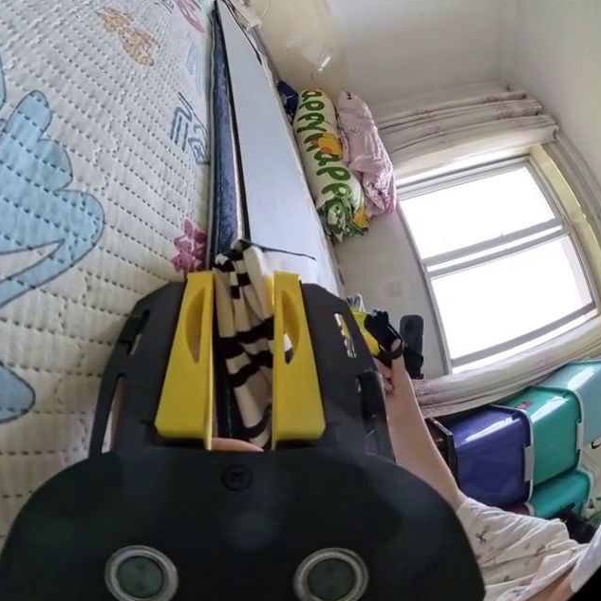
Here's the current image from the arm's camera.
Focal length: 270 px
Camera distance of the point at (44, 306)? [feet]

0.2

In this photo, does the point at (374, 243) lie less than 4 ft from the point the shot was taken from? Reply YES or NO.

NO

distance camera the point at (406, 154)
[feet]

6.3

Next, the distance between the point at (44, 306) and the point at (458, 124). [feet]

9.0

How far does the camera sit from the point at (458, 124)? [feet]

6.0

